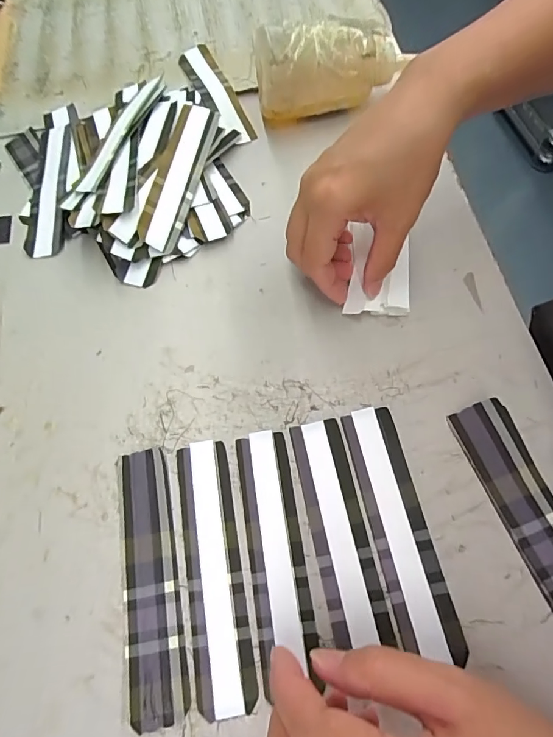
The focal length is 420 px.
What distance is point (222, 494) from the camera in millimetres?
260

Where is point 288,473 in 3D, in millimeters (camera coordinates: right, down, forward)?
(8, 65, 264)

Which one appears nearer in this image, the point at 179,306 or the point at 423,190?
the point at 423,190

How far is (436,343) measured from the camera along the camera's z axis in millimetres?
291

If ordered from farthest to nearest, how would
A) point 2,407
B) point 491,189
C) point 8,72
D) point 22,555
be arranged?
point 491,189 > point 8,72 > point 2,407 > point 22,555

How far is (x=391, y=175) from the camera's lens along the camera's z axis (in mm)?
238

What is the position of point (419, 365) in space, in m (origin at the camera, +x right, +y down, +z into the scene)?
(0.096, -0.002, 0.285)

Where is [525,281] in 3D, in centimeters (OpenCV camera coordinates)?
(79.6, -27.8, 135.6)

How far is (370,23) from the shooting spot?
0.424 meters

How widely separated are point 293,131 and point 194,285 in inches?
7.01

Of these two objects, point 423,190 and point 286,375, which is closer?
point 423,190

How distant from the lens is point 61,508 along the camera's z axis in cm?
25.8

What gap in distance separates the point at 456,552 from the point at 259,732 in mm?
137

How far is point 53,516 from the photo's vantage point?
256 mm

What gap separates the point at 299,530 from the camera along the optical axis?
0.822 feet

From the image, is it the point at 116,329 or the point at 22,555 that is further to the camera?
the point at 116,329

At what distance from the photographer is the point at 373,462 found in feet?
0.870

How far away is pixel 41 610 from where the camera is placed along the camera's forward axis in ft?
0.773

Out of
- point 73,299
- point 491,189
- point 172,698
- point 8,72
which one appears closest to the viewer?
point 172,698

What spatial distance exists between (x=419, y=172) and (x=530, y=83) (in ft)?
0.316

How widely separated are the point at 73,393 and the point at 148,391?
5.2 cm

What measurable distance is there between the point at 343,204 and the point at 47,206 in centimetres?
25.4

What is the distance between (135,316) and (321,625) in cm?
23.6
